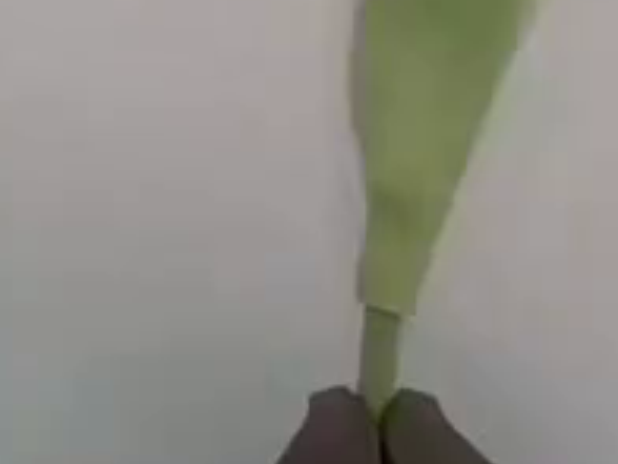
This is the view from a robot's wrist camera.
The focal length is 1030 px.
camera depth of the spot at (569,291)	12.6 cm
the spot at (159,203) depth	12.6 cm
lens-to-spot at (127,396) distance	12.9 cm
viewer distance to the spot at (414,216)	12.3 cm
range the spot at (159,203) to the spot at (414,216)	3.1 cm
